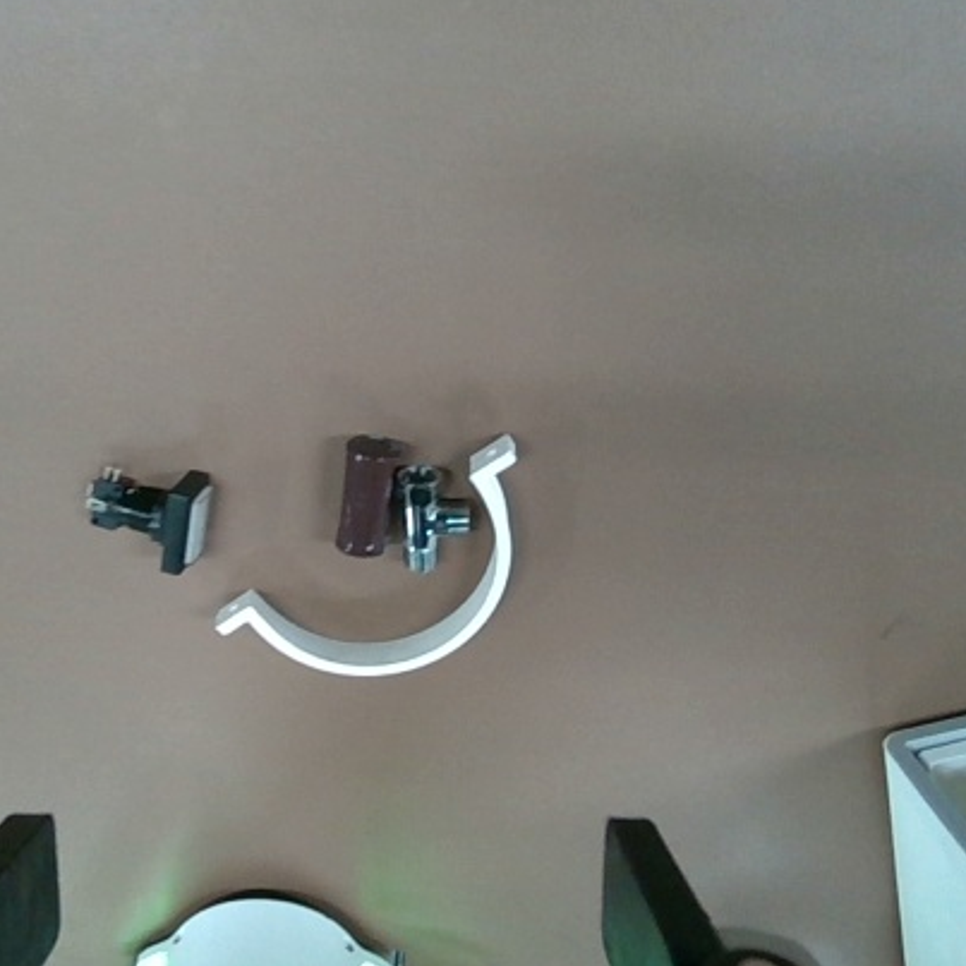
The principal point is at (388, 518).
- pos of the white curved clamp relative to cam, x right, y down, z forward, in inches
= (-1.0, 3.3, 21.8)
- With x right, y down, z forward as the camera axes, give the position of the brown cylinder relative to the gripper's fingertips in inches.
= (0.1, -3.7, 12.5)
